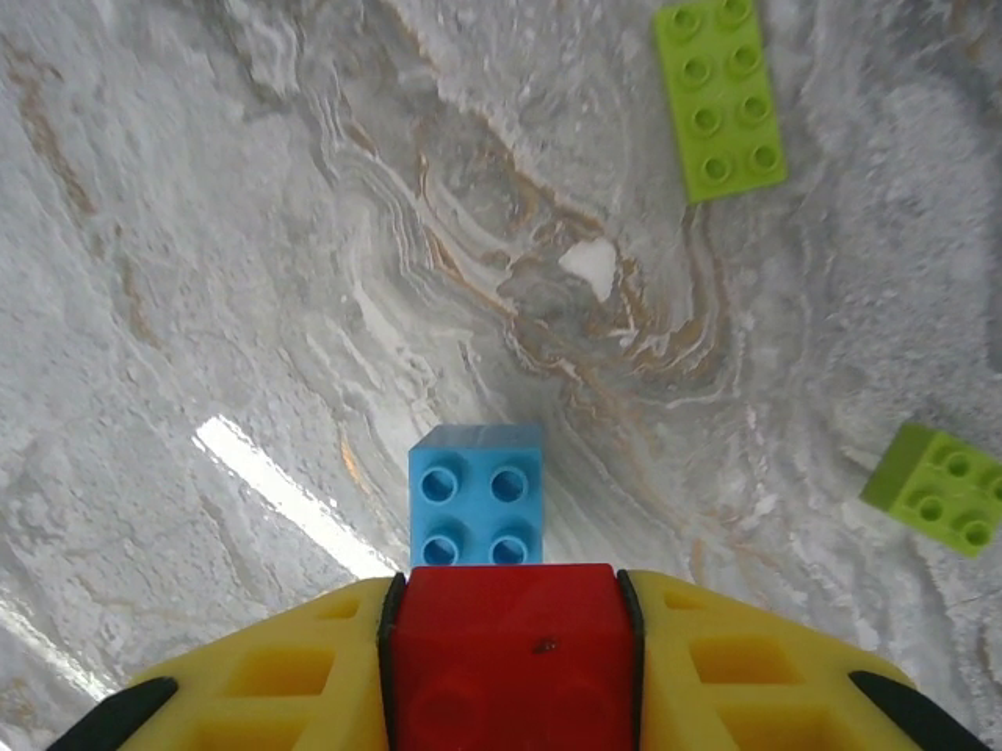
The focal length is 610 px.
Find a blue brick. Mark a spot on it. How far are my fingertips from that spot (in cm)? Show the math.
Where the fingertips would meet: at (510, 607), depth ≈ 9.3 cm
Blue brick: at (478, 493), depth ≈ 14.3 cm
Forward = object depth − fingertip depth = 14.3 − 9.3 = 5.0 cm
Right of the fingertips ≈ -0.7 cm
Down from the fingertips ≈ -0.8 cm
Distance = √(forward² + right² + down²) = √(5.0² + (-0.7)² + (-0.8)²) = 5.1 cm
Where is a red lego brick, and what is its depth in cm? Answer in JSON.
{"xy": [508, 656], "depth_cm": 7.6}
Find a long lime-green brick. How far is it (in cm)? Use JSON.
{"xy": [722, 97], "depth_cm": 19.8}
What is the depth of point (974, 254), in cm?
20.6
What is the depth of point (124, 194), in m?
0.223
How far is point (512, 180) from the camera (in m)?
0.214
